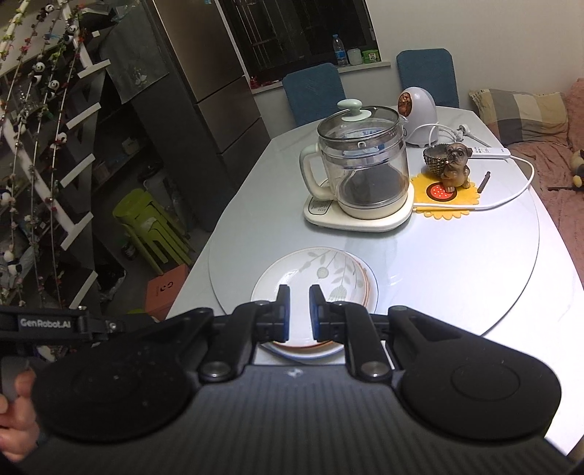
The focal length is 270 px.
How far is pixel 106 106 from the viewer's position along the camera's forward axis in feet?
5.44

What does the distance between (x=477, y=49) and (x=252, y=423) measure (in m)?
1.88

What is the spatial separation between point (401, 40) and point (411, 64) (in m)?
0.17

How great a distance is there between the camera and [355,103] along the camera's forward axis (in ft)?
1.35

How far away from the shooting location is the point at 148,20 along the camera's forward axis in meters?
0.96

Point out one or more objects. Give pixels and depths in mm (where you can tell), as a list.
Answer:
- white appliance (419, 113): 616 mm
- white cable (511, 197)
- yellow mat (422, 193): 542 mm

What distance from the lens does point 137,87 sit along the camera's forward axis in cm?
130.0

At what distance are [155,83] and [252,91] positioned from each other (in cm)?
69.0

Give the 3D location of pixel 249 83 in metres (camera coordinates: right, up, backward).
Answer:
(-0.331, 1.011, -1.732)

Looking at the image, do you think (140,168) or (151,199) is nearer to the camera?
(151,199)

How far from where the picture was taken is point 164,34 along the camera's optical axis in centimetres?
101.3

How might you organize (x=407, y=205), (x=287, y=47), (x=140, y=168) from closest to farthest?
1. (x=407, y=205)
2. (x=287, y=47)
3. (x=140, y=168)

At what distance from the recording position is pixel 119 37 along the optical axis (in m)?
1.05

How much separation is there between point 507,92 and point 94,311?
2.86m

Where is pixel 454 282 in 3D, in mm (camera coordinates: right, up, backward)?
(250, -92, -370)

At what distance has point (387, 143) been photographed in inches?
15.66

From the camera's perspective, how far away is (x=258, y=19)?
1442mm

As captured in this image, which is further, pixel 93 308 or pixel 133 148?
pixel 133 148
